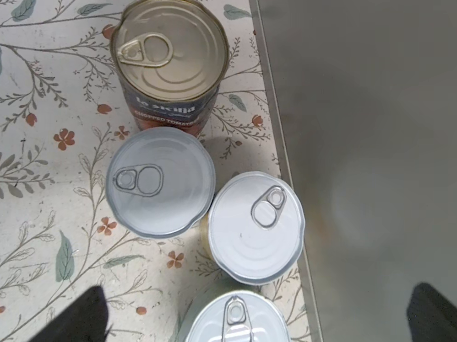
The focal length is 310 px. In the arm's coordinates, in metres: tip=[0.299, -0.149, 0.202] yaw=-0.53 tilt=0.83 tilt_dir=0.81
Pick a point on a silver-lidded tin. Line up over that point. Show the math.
Silver-lidded tin: pixel (161, 168)
Going straight down, the gripper lands at: (201, 265)
Offset right in the picture ≈ -0.037 m
Offset up in the picture ≈ 0.064 m
Picture right, in the arm's axes = (cos(yaw), sin(yaw)) = (cos(-0.53), sin(-0.53)) = (0.863, -0.506)
Picture up, in the arm's axes = (-sin(yaw), cos(yaw)) = (0.506, 0.863)
Move = offset right × picture right + offset up × picture up = -0.037 × (0.863, -0.506) + 0.064 × (0.506, 0.863) = (0.000, 0.074) m
New position = tip + move = (0.299, -0.149) + (0.000, 0.074) = (0.299, -0.075) m
Distance to move = √(0.000² + 0.074²) = 0.074 m
Lined up before the move (within 0.02 m)? 0.074 ≥ 0.02, so no
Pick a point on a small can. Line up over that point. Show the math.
Small can: pixel (171, 50)
Going straight down, the gripper lands at: (201, 265)
Offset right in the picture ≈ -0.035 m
Offset up in the picture ≈ 0.127 m
Picture right, in the arm's axes = (cos(yaw), sin(yaw)) = (cos(-0.53), sin(-0.53)) = (0.863, -0.506)
Picture up, in the arm's axes = (-sin(yaw), cos(yaw)) = (0.506, 0.863)
Move = offset right × picture right + offset up × picture up = -0.035 × (0.863, -0.506) + 0.127 × (0.506, 0.863) = (0.034, 0.127) m
New position = tip + move = (0.299, -0.149) + (0.034, 0.127) = (0.333, -0.022) m
Distance to move = √(0.034² + 0.127²) = 0.131 m
Lined up before the move (within 0.02 m)? 0.131 ≥ 0.02, so no
